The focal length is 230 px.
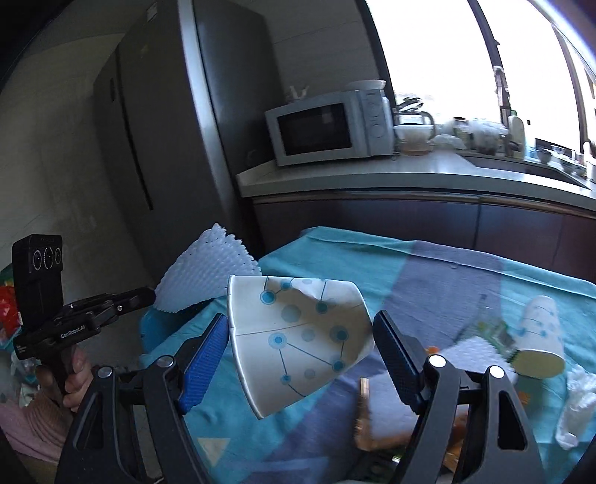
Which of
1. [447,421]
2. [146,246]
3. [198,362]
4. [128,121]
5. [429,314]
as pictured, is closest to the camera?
[447,421]

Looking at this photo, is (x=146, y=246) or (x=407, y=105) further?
(x=146, y=246)

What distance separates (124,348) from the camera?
1.114 metres

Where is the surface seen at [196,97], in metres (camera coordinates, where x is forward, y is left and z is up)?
(0.536, 0.326, 0.507)

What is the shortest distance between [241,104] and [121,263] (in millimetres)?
1179

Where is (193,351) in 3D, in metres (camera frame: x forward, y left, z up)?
(0.080, 0.043, -0.038)

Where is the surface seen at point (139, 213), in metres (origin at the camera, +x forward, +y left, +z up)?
(0.981, 0.849, 0.238)

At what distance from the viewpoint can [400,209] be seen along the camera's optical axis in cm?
57.3

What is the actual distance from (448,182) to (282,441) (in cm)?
62.2

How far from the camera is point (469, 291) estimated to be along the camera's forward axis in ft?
0.828

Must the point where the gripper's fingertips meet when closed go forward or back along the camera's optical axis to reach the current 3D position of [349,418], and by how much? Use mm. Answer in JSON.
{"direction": "forward", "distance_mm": 38}

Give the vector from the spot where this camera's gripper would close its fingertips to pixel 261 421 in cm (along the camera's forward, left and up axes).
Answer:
(4.9, 3.8, -12.2)

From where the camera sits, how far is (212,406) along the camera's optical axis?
0.198 meters

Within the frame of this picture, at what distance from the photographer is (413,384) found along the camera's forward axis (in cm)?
6.3

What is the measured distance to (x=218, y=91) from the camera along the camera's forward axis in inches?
23.90

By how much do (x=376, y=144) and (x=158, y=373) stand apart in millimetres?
816

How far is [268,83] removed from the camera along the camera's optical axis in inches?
33.52

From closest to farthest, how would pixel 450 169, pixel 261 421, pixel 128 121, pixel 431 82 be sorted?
pixel 261 421, pixel 450 169, pixel 128 121, pixel 431 82

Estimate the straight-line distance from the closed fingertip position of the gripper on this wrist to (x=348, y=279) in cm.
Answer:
22.1

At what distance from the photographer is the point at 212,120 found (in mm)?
613

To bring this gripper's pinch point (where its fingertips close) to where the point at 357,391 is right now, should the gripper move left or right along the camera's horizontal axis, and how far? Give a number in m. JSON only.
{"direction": "right", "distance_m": 0.055}

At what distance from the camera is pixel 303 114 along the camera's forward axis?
722 mm

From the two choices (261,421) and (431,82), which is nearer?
(261,421)

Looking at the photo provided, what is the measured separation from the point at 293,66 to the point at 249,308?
1278mm

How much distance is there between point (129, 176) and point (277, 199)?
81.8 cm

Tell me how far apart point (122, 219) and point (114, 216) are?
61mm

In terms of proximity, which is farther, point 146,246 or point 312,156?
point 146,246
